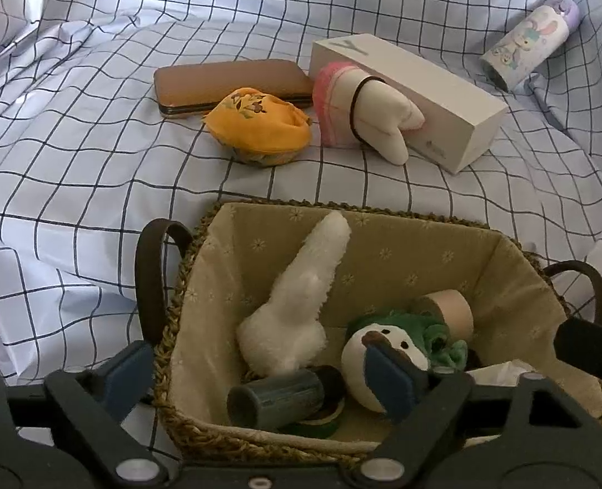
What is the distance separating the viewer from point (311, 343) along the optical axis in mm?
242

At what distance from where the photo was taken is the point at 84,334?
0.283 metres

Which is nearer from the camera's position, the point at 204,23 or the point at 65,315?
the point at 65,315

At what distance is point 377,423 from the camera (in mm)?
235

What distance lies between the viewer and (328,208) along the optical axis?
0.940ft

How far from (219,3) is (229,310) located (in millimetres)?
470

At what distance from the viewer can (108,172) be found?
0.950 feet

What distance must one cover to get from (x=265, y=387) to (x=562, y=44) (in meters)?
0.589

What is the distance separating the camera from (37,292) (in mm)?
279

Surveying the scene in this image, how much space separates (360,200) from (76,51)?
1.285 ft

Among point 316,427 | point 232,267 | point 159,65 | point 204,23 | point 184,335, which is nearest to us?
point 184,335

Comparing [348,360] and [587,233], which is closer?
[348,360]

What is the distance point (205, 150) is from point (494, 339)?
260mm

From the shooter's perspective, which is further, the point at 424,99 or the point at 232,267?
the point at 424,99

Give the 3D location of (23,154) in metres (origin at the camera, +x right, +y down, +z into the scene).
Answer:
(-0.231, -0.078, 0.286)

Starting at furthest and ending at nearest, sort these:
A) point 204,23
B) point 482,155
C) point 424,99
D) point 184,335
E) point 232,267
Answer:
point 204,23 > point 482,155 > point 424,99 > point 232,267 > point 184,335

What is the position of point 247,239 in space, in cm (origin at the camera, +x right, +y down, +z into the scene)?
(-3.7, -0.4, 28.0)

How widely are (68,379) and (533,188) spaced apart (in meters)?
0.382

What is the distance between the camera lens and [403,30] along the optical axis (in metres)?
0.543

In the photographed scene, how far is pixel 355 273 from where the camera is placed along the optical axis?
0.296 m

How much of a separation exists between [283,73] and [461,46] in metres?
0.322

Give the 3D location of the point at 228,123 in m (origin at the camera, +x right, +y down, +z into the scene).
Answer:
(-0.050, -0.085, 0.278)

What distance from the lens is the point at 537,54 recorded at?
45.5 cm
